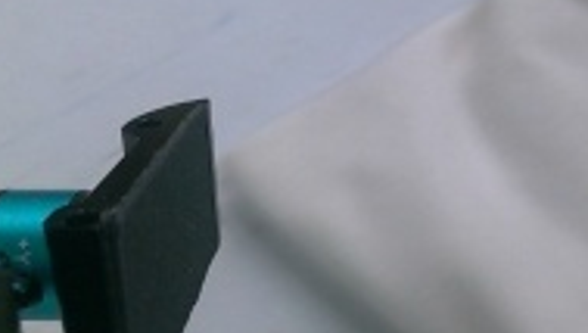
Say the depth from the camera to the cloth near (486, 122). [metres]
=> 0.228 metres
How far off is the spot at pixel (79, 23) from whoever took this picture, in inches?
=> 10.0 inches
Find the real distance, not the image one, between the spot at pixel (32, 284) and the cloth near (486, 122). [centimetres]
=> 17.7 centimetres
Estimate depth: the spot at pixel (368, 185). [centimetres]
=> 20.7 centimetres
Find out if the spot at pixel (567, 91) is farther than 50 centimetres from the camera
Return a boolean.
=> false
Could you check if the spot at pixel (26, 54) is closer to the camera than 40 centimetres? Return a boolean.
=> true
